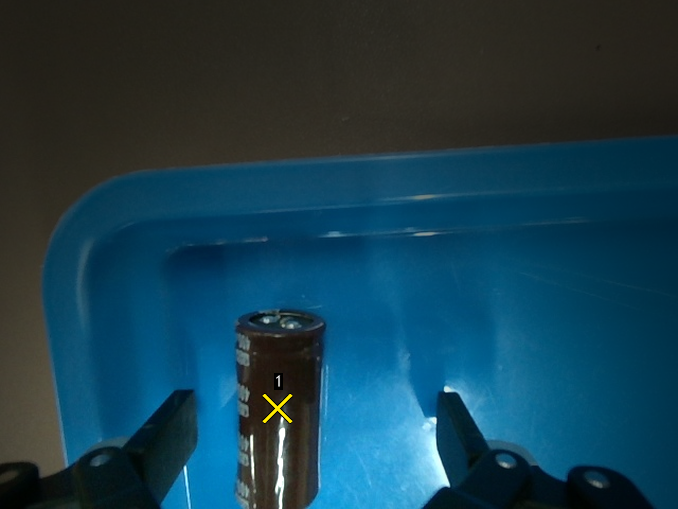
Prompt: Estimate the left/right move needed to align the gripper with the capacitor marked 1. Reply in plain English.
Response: My estimate is 0.010 m to the left.

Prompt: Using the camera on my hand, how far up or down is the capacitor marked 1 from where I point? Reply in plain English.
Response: The capacitor marked 1 is 0.019 m up.

